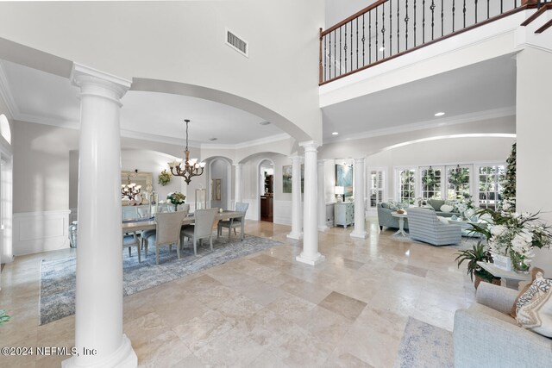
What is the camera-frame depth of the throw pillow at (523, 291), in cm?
145.8
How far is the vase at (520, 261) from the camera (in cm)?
199.1
